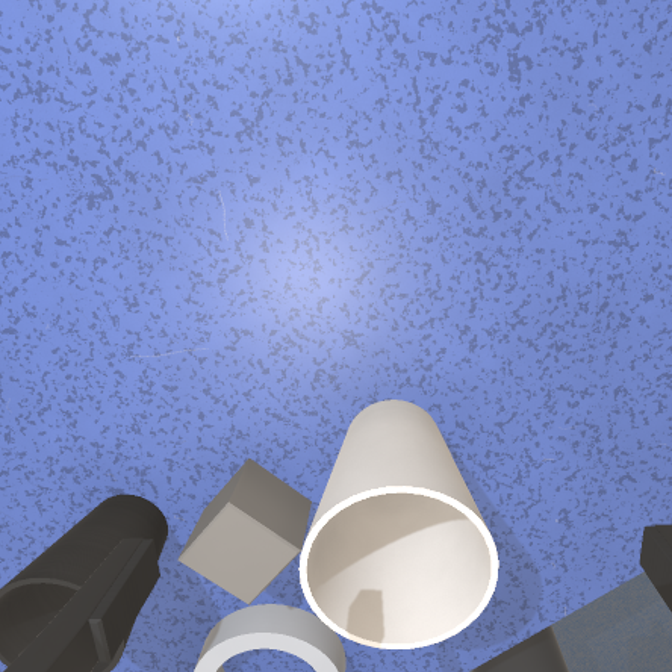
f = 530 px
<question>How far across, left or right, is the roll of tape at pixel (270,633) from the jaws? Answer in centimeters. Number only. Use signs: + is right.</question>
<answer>-7.9</answer>
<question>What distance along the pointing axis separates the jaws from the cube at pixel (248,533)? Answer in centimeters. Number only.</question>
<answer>14.8</answer>
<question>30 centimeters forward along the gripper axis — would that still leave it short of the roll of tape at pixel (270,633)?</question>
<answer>no</answer>
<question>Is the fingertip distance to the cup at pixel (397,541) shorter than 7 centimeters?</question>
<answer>no</answer>
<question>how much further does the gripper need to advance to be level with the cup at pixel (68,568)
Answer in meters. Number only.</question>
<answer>0.120</answer>
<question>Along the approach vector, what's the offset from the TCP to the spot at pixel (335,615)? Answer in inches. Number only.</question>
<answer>3.5</answer>
